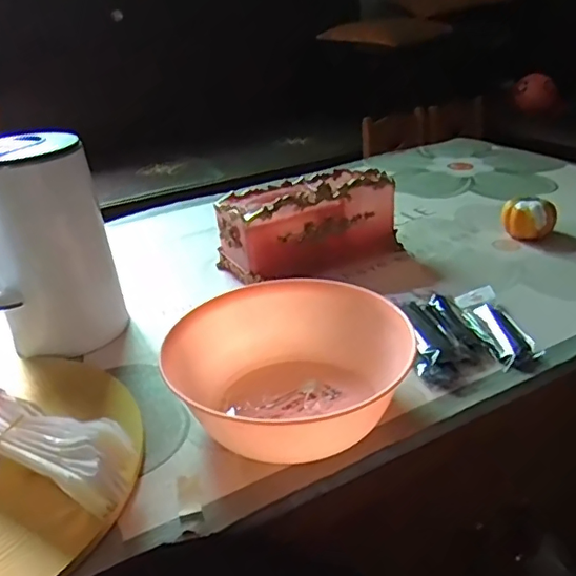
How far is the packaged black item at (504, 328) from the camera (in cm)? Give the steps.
Edges: (467, 292), (530, 371)
Actual size: about 12.1 cm
Size in pixels = sqrt((530 - 467)^2 + (371 - 292)^2) = 101 px
Focal length: about 580 px
Depth = focal length * actual size / size in pixels = 580 * 12.1 / 101 = 69.5 cm
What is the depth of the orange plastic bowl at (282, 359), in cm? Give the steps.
Edges: (158, 365), (413, 365)
Actual size: about 26.3 cm
Size in pixels = 413 - 158 = 255 px
Depth = focal length * actual size / size in pixels = 580 * 26.3 / 255 = 59.8 cm
